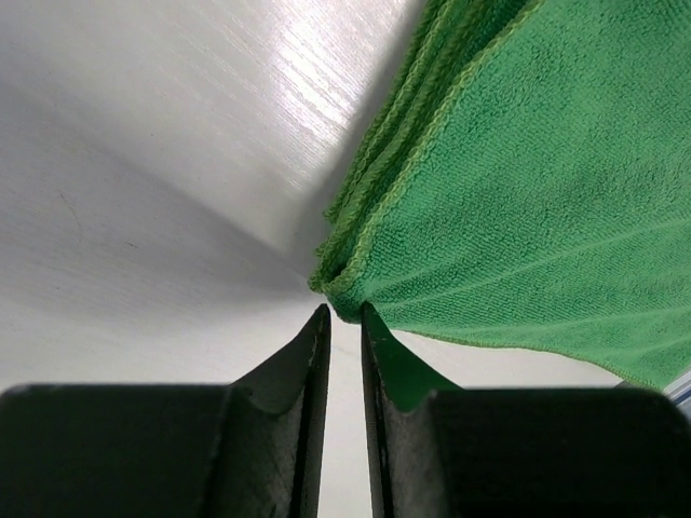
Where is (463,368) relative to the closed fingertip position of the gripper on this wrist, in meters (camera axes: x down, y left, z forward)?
(0.037, -0.061, 0.069)

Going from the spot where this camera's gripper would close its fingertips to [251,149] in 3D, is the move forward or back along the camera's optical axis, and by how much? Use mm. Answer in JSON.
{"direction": "back", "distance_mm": 34}

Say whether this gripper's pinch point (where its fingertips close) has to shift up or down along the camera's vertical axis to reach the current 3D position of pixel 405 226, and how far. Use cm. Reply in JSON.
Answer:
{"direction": "up", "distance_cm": 2.9}

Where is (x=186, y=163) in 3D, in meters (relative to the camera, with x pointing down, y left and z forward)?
(-0.026, 0.043, 0.112)

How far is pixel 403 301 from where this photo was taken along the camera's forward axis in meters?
0.150

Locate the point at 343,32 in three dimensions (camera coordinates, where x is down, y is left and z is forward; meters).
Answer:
(-0.057, 0.001, 0.105)

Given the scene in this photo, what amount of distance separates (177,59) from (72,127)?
30 mm

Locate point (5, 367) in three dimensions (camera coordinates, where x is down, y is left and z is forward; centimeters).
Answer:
(3.3, 10.9, 13.2)

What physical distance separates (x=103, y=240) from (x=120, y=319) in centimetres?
3.1

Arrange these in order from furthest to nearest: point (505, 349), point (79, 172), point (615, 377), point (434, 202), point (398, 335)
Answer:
point (615, 377) > point (505, 349) > point (398, 335) > point (434, 202) > point (79, 172)

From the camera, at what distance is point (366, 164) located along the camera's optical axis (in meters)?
0.124

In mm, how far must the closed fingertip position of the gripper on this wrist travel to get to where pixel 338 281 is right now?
19

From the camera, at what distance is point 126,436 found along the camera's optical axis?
0.107 ft

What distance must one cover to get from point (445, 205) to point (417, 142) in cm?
2.4

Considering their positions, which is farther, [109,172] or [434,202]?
[434,202]

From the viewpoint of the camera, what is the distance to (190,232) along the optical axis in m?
0.125

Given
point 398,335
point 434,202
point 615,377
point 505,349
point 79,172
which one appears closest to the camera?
point 79,172

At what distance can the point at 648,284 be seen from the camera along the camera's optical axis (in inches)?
7.58

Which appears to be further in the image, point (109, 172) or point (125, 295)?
point (125, 295)

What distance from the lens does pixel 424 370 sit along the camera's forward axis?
8.9cm

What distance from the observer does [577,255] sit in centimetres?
16.6

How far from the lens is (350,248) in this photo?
13.3 centimetres

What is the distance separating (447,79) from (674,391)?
0.365 metres

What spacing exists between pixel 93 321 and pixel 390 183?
10.2 cm

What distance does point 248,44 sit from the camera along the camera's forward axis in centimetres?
10.0

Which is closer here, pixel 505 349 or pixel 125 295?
pixel 125 295
